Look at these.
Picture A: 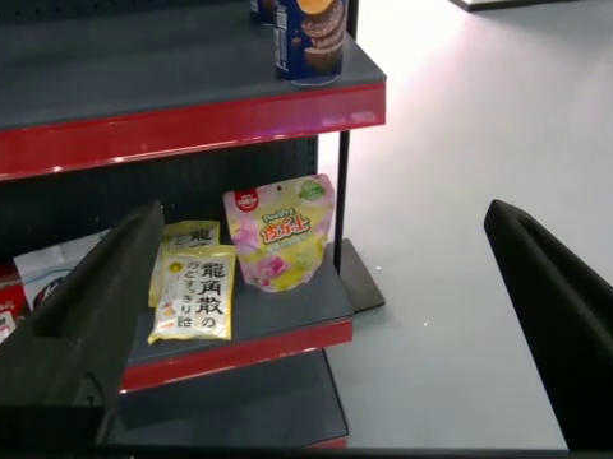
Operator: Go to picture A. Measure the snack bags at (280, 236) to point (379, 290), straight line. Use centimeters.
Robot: 82.9
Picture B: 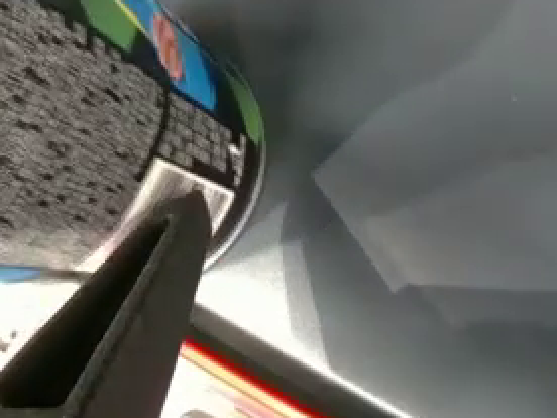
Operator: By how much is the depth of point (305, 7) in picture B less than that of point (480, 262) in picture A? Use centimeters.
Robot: 135.4
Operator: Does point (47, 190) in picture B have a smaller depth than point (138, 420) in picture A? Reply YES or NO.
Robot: YES
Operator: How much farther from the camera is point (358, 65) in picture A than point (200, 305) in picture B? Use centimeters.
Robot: 24.9
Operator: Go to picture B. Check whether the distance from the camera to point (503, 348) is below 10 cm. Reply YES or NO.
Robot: NO
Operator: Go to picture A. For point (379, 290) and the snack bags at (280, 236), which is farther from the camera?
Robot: point (379, 290)
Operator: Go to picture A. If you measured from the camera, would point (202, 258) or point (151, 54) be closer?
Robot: point (151, 54)
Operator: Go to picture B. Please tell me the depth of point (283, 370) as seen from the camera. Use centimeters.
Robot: 16.6
